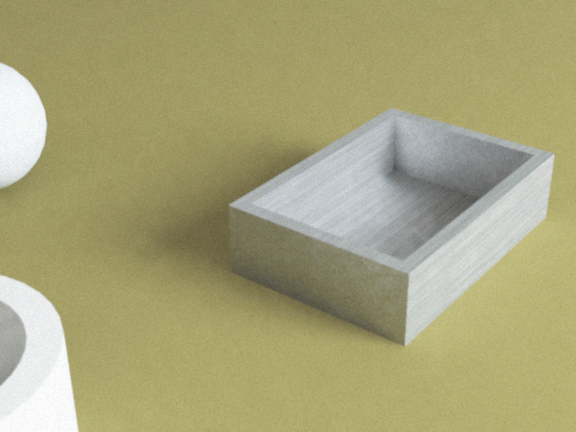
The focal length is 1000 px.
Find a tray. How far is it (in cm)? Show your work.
Location: (391, 214)
Edge pixels: (257, 187), (501, 256)
Apparent size = √((501 − 257)² + (256 − 187)²) = 254 px
Physical size ≈ 11.3 cm
Distance from the camera = focal length × physical size / apparent size = 1000 × 11.3 / 254 = 44.5 cm
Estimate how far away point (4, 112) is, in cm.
47.2
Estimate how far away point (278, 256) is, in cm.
41.7
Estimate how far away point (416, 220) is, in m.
0.47
